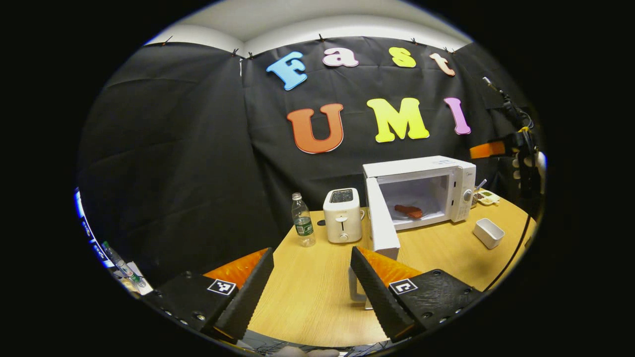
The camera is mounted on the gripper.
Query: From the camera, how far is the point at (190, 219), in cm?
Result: Depth: 51.0 cm.
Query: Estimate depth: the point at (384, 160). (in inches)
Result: It's roughly 30.4 in from the lens.
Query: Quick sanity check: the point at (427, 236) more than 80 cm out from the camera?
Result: No.
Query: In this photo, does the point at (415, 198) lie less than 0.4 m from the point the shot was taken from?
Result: No.
